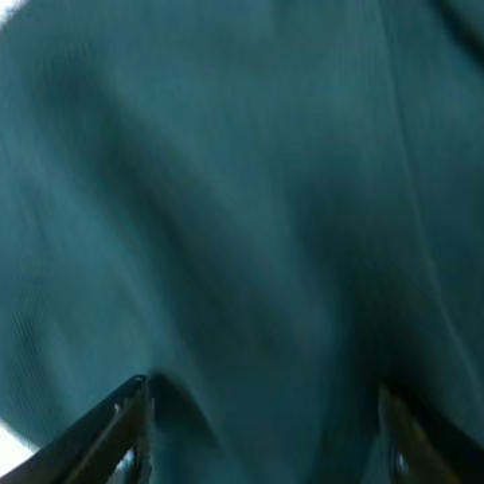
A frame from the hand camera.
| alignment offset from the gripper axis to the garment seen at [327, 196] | 1.3 cm to the right, 3.9 cm up. |
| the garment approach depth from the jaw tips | 2.0 cm. |
